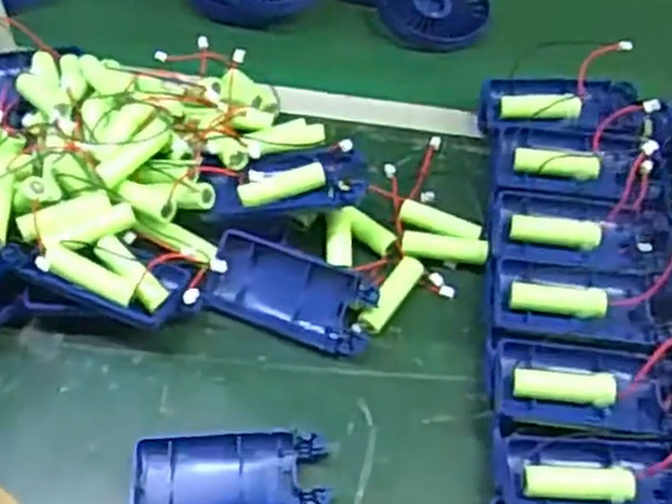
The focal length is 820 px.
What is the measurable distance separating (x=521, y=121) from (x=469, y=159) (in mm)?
40

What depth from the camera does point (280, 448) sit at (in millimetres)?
410

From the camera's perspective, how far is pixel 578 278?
44.9cm

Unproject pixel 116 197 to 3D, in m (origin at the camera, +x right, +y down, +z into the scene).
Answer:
(-0.120, -0.030, 0.441)

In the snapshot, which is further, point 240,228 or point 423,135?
point 423,135

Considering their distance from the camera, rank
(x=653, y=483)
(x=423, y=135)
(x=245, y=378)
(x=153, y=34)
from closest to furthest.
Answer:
(x=653, y=483)
(x=245, y=378)
(x=423, y=135)
(x=153, y=34)

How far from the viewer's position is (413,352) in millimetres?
451

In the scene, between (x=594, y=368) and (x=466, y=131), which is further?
(x=466, y=131)

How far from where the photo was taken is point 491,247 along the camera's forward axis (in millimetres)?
468

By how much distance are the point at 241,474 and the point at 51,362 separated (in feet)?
0.40

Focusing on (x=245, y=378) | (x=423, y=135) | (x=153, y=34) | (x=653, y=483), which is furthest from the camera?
(x=153, y=34)

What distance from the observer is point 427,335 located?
457mm

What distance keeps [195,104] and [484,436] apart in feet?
0.83

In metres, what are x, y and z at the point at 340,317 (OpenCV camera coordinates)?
(0.002, 0.036, 0.452)

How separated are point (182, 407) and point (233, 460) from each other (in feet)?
0.14

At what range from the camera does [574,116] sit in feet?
1.70

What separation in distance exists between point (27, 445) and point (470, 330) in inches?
9.58

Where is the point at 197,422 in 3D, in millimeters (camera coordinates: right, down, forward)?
(-72, 88, 421)

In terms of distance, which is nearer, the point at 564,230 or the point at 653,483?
the point at 653,483

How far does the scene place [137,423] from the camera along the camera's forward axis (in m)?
0.42

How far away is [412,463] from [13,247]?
0.24 meters

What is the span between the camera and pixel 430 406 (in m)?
0.43

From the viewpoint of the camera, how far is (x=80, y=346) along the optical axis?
1.444 ft
